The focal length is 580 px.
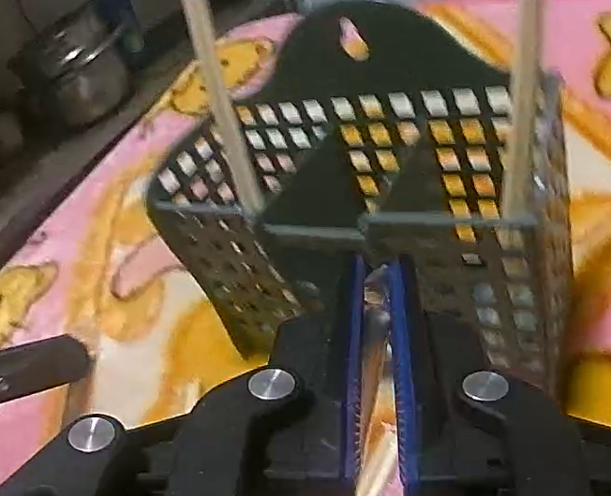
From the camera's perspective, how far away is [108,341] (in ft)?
1.233

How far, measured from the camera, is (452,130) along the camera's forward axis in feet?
0.794

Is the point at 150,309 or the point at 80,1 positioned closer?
the point at 150,309

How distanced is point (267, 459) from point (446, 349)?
0.119 ft

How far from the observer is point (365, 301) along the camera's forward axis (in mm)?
108

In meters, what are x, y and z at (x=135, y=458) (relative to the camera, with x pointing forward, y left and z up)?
(0.077, 0.025, -0.031)

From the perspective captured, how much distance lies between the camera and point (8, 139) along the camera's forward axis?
1.107m

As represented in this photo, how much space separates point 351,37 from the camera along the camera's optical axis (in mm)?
243

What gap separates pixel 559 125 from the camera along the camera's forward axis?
0.199m

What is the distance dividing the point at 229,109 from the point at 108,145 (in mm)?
860

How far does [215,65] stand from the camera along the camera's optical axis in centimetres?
28.2

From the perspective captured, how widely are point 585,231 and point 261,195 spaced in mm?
178

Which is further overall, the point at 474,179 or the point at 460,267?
the point at 474,179

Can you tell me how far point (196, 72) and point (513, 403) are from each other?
2.243ft

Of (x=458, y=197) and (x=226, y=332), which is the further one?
(x=226, y=332)

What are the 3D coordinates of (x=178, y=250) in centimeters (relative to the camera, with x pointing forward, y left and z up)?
(27.7, 6.2, -0.2)

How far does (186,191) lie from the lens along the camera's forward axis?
0.275 meters

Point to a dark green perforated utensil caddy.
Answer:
(363,209)
